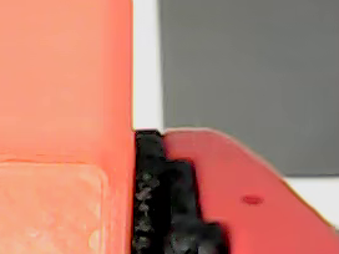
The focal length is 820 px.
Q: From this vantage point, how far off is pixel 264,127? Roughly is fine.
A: Approximately 31 centimeters.
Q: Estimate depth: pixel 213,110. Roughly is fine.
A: Roughly 30 centimeters from the viewpoint.
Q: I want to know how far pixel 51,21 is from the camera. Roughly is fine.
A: The camera is 12 centimeters from pixel 51,21.
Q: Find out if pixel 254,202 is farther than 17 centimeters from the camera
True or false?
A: False
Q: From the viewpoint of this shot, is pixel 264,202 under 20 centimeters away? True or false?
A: True
